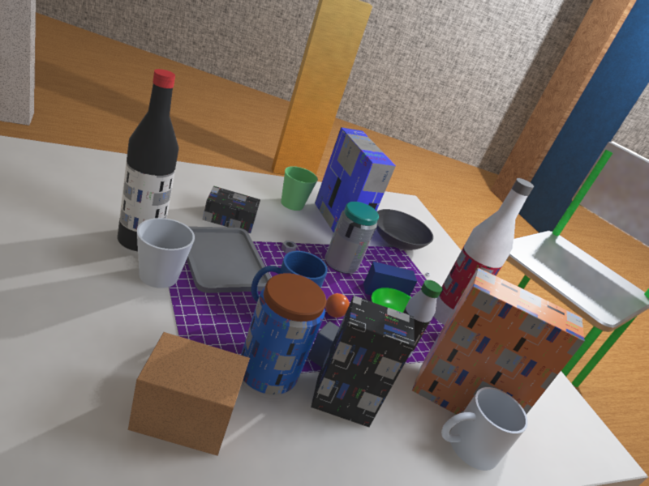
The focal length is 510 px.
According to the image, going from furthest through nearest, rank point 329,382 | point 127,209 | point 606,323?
1. point 606,323
2. point 127,209
3. point 329,382

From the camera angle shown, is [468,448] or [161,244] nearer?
[468,448]

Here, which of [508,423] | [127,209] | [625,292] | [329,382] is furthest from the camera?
[625,292]

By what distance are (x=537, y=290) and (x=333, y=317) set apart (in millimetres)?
1984

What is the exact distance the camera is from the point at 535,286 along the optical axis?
2.594 m

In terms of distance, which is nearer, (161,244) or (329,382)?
(329,382)

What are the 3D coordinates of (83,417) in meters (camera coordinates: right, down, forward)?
(-0.281, 0.204, 0.596)

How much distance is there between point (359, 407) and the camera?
697mm

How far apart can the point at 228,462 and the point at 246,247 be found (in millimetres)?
450

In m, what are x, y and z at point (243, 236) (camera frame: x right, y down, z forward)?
(-0.159, -0.014, 1.007)

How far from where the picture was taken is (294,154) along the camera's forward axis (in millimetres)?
2707

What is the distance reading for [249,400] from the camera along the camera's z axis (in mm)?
690

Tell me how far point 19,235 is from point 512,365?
781 mm

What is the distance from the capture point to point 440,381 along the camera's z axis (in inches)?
30.46

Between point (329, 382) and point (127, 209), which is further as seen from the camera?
point (127, 209)

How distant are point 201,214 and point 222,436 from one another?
0.543m

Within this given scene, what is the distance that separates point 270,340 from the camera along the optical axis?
0.651m

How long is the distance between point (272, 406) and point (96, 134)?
2203mm

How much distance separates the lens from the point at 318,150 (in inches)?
107.64

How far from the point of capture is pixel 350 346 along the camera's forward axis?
0.647m

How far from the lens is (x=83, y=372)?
64.7 cm

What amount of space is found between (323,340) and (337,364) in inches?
3.78

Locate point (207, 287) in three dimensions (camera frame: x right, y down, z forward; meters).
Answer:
(-0.191, 0.073, 0.835)
